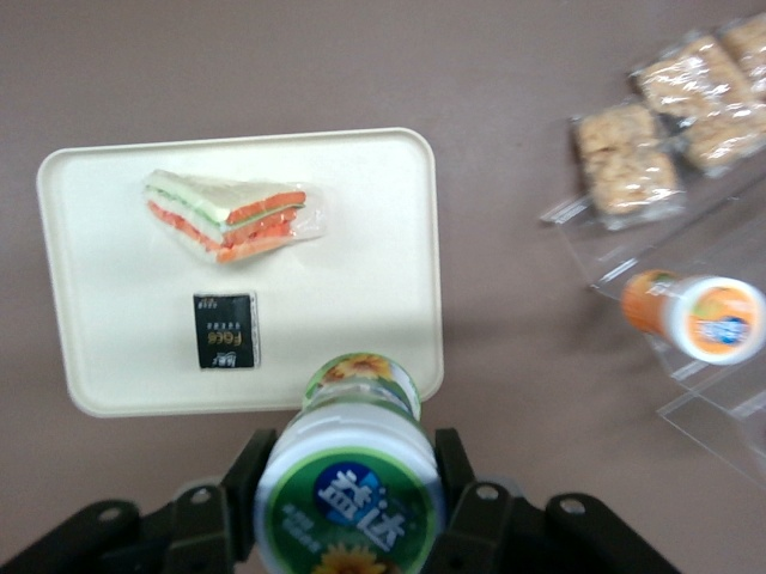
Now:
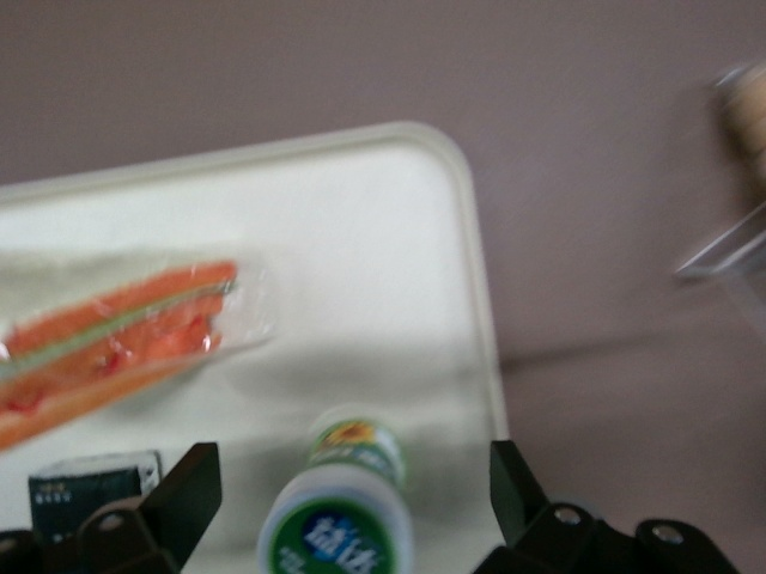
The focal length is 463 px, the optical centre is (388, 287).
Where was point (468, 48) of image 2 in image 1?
[442, 86]
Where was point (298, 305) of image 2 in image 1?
[337, 219]
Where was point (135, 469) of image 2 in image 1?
[248, 296]
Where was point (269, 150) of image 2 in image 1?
[328, 132]
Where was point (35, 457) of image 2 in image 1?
[188, 289]
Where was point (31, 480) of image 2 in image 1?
[195, 297]
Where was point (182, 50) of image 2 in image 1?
[283, 70]
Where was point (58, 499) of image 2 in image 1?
[210, 306]
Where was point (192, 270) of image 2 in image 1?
[288, 194]
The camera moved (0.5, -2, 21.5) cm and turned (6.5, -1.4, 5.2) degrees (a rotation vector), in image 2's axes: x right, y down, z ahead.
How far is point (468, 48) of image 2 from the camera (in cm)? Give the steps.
Same point in image 1: (442, 86)
Lens distortion: small
Without the rotation = (442, 86) rotated by (-6.5, 1.4, -5.2) degrees = (436, 141)
Shift in y = 141 - 48 = 93 px
Pixels from centre = 141 - 287 = -146 px
Depth = (focal length × move down - pixels from centre × move ahead) / shift = (463 × (-2) - (-146) × 21.5) / 93 = (-926 - (-3139)) / 93 = 2213 / 93 = 23.8 cm
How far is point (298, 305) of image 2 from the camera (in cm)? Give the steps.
Same point in image 1: (337, 219)
Lens distortion: small
Without the rotation = (337, 219) rotated by (-6.5, 1.4, -5.2) degrees = (345, 276)
Shift in x = 345 - 298 = 47 px
Pixels from centre = 345 - 388 = -43 px
Depth = (focal length × move right - pixels from centre × move ahead) / shift = (463 × 0.5 - (-43) × 21.5) / 47 = (231.5 - (-924.5)) / 47 = 1156 / 47 = 24.6 cm
